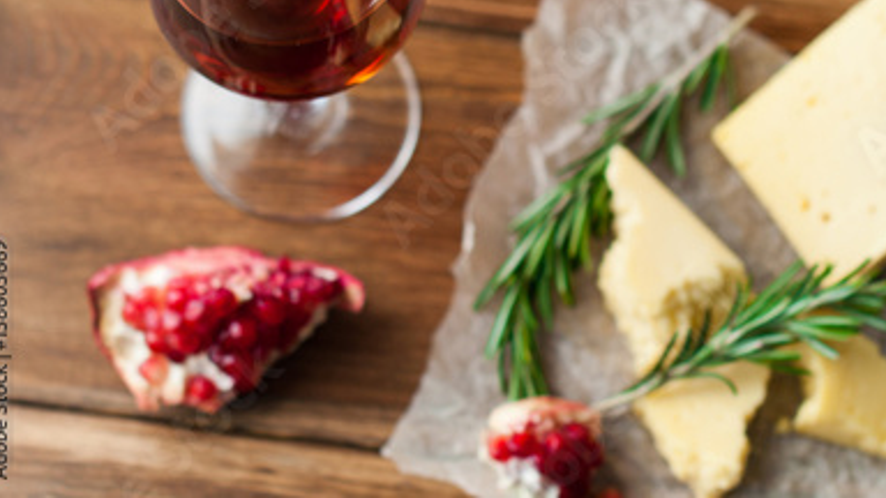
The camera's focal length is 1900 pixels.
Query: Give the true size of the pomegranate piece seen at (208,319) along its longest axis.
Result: 3 in.
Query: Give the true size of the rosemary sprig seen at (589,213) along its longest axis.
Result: 5 in.
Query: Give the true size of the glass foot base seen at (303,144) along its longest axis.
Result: 3 in.
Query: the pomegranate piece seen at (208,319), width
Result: 2 in.
